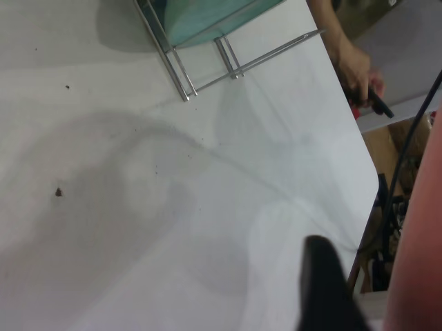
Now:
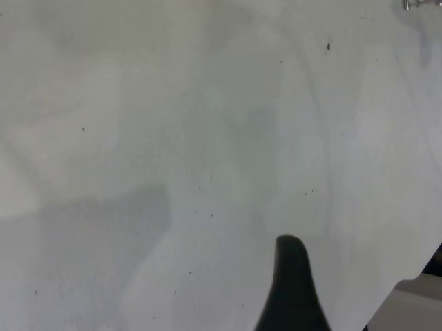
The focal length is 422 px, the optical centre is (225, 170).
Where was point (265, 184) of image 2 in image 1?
out of view
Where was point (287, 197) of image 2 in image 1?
out of view
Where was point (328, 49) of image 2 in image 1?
[59, 194]
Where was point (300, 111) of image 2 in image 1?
[23, 298]
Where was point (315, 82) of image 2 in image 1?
[46, 246]
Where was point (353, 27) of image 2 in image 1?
[102, 150]
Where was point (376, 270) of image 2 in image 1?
out of view
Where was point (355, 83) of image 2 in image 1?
[127, 214]
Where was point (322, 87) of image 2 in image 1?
[63, 245]
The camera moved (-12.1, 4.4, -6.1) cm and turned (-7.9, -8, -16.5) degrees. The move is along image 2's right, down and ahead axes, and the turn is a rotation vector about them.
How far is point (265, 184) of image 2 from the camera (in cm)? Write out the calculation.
Same point in image 1: out of view, so can't triangulate
Estimated depth ~ 25.1 cm
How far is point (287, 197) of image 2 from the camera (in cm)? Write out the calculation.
Same point in image 1: out of view, so can't triangulate
Estimated depth ~ 26.8 cm
